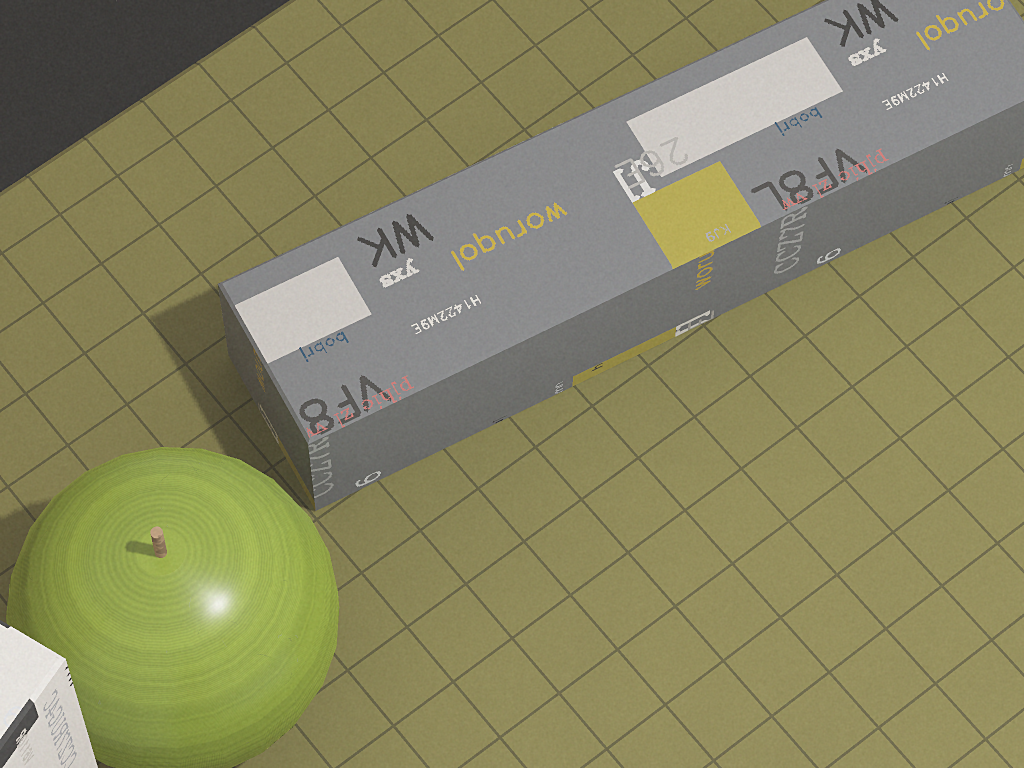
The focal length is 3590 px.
> What's the depth of point (909, 24) in this frame?
~32 in.
> Which is closer to where the photo was taken from, point (118, 631) or point (984, 203)?
Point (118, 631).
> What's the 3D distance point (118, 631) to point (270, 353)?
~3 in.
> In three-dimensional space, how far apart are point (504, 530) and point (909, 24)?
~6 in.
> What's the depth of point (489, 195) in this frame?
~31 in.
> What is the Euclidean distance between point (998, 76) and point (489, 195)?
~5 in.
> Can you tell how far point (998, 76) is from the camera?
~32 in.
> Give me the depth of point (504, 530).
~31 in.
